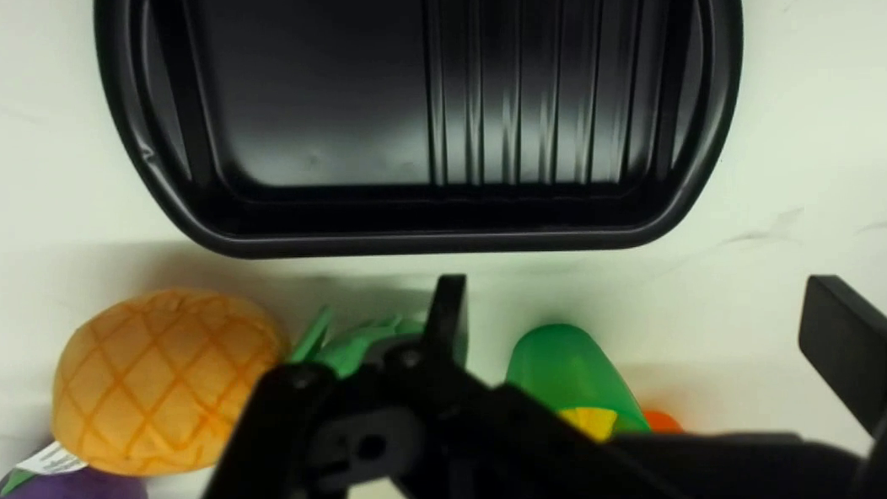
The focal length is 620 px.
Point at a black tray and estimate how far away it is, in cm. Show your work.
Location: (404, 84)
Edges: (104, 85), (737, 85)
Size in pixels = 737 - 104 = 633 px
Real size ≈ 26.4 cm
Distance from the camera = focal length * real size / size in pixels = 620 * 26.4 / 633 = 25.9 cm
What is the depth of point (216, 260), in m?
0.316
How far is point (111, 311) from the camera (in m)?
0.285
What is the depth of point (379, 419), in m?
0.112
